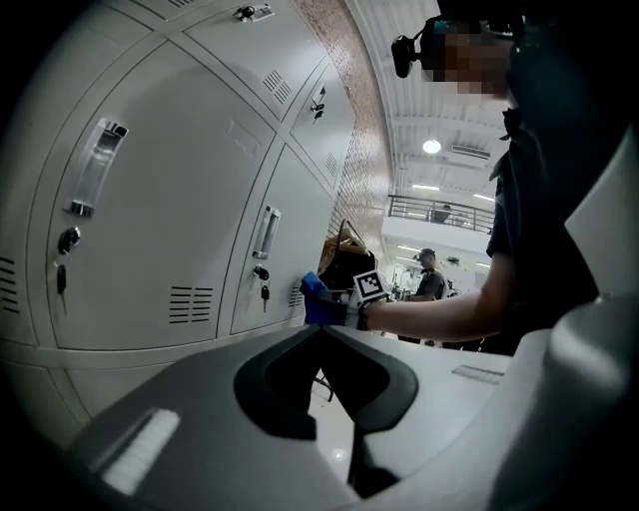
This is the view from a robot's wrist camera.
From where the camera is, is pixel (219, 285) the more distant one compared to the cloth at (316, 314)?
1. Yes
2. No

2

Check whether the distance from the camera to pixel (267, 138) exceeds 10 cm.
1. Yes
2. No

1

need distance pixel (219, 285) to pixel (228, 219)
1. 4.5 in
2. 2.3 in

1

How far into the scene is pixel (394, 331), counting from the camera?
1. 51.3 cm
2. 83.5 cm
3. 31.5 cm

3

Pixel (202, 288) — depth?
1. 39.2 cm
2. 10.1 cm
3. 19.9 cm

3

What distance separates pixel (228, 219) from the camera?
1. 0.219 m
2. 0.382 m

1

